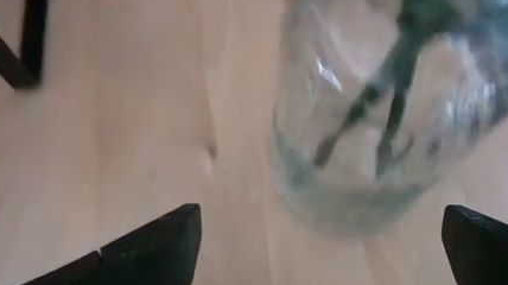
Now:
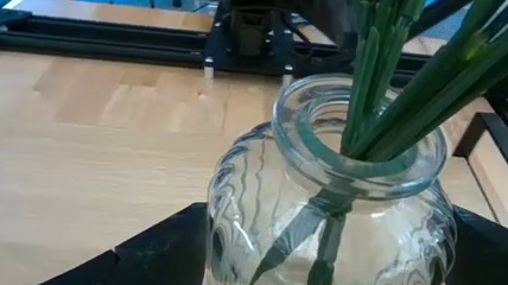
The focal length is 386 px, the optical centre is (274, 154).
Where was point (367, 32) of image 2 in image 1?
moved
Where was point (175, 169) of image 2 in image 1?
out of view
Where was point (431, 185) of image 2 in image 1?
moved
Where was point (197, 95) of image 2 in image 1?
out of view
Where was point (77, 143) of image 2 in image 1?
out of view
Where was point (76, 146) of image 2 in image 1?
out of view
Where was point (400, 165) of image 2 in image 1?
moved
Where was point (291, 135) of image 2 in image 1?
moved
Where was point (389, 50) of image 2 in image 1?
moved
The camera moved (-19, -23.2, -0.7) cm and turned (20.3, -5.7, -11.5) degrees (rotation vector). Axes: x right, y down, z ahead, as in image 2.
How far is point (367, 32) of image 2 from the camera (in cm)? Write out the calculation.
Match in image 1: it moved, so can't triangulate
Estimated depth ~ 7.3 cm
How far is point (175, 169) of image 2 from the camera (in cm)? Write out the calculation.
Match in image 1: out of view, so can't triangulate
Estimated depth ~ 19.7 cm
